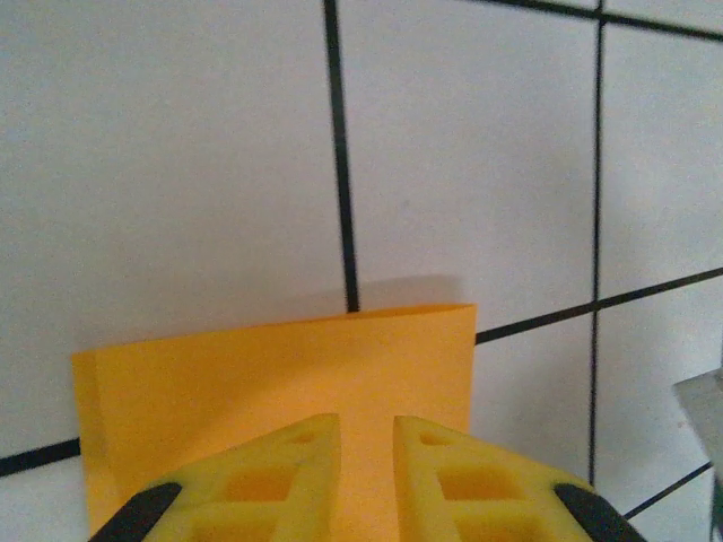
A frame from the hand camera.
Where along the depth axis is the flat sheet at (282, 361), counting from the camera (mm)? The depth is 108 millimetres.
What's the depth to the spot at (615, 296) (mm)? The depth is 171 millimetres.
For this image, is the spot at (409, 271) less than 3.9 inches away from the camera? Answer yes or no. no
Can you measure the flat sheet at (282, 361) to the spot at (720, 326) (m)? Roughly 0.219 metres.
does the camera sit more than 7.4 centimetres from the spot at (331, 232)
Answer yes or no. yes
